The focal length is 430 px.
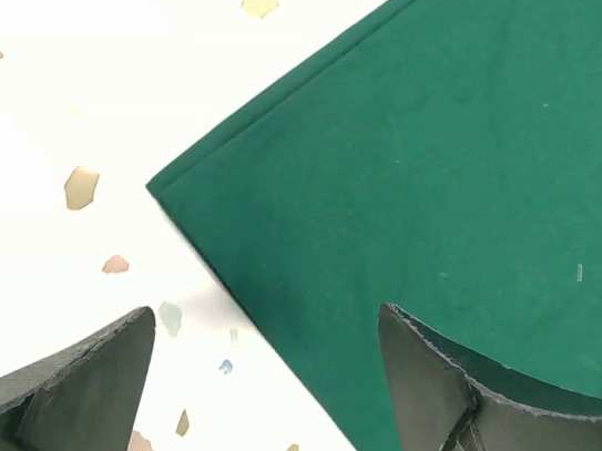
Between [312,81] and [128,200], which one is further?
[312,81]

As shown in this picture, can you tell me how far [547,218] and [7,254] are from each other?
268 millimetres

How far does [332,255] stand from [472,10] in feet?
0.49

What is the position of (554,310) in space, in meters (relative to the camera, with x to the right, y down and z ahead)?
(0.149, 0.050, 0.253)

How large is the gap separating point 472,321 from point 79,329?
193 mm

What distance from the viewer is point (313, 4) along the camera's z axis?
0.20 meters

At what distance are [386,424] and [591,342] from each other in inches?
5.76

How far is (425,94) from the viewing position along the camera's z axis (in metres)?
0.22

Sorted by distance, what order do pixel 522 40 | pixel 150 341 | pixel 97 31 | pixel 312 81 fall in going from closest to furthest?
pixel 150 341 → pixel 97 31 → pixel 312 81 → pixel 522 40

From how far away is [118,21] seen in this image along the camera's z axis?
0.17 m

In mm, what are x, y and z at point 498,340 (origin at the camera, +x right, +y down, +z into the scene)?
(110, 64, 240)

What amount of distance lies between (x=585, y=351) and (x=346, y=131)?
203 millimetres

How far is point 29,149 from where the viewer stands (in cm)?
15.9

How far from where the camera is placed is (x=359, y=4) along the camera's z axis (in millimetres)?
207

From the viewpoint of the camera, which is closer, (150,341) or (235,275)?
(150,341)

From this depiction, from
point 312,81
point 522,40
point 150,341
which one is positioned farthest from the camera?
point 522,40

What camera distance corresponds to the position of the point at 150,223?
175 millimetres

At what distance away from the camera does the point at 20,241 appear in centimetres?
15.8

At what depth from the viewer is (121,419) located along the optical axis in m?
0.11

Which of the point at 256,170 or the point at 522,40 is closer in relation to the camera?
the point at 256,170

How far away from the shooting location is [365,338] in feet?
0.69

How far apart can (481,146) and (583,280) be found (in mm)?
109

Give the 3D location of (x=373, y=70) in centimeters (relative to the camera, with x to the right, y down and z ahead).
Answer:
(3.4, -7.4, 21.0)
